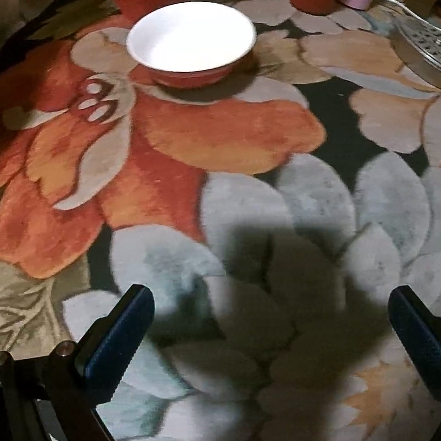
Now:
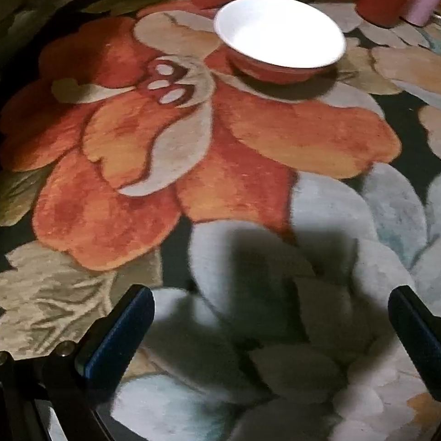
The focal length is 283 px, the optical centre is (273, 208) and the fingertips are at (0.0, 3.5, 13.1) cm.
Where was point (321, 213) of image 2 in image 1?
[231, 211]
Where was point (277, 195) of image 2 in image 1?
[188, 197]
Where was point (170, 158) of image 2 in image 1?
[94, 172]
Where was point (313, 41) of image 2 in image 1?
[222, 40]
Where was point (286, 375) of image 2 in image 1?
[206, 371]
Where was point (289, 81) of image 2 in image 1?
[196, 84]
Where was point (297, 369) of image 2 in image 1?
[216, 367]
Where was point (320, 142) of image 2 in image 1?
[234, 140]
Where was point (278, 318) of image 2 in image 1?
[192, 316]
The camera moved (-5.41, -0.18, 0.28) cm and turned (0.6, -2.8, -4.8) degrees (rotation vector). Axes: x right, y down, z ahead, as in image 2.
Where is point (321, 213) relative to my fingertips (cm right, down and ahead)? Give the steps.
Same point in image 1: (231, 211)
Lens distortion: small
Corrected for the turn = (231, 211) rotated by (-0.6, 2.8, 4.8) degrees = (245, 211)
Shift in x = 245 - 321 = -76 px
Pixels from centre = 245 - 273 = -28 px
Depth = (focal length × move right - pixels from centre × move ahead) / shift = (283 × (-5.41) - (-28) × 0.28) / (-76) = (-1531.03 - (-7.84)) / (-76) = -1523.19 / (-76) = 20.0 cm
Right of the camera = (x - centre x) × depth / focal length = (321 - 273) × 20.0 / 283 = 3.4 cm
Down from the camera = (y - centre y) × depth / focal length = (213 - 208) × 20.0 / 283 = 0.4 cm
From the fingertips = (right, down, depth) - fingertips = (3.4, 0.4, 20.0) - (0.0, 3.5, 13.1) = (3.4, -3.1, 6.9) cm
Between the fingers? no
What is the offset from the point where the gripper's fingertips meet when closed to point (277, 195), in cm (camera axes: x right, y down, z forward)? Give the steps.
Same point in image 1: (188, 197)
Lens distortion: small
Corrected for the turn = (188, 197) rotated by (-0.6, 2.8, 4.8) degrees = (204, 194)
Shift in x = 204 - 277 = -73 px
Pixels from centre = 204 - 273 = -69 px
Depth = (focal length × move right - pixels from centre × move ahead) / shift = (283 × (-5.41) - (-69) × 0.28) / (-73) = (-1531.03 - (-19.32)) / (-73) = -1511.71 / (-73) = 20.7 cm
Right of the camera = (x - centre x) × depth / focal length = (277 - 273) × 20.7 / 283 = 0.3 cm
Down from the camera = (y - centre y) × depth / focal length = (195 - 208) × 20.7 / 283 = -1.0 cm
From the fingertips = (right, down, depth) - fingertips = (0.3, -1.0, 20.7) - (0.0, 3.5, 13.1) = (0.3, -4.5, 7.6) cm
Between the fingers? no
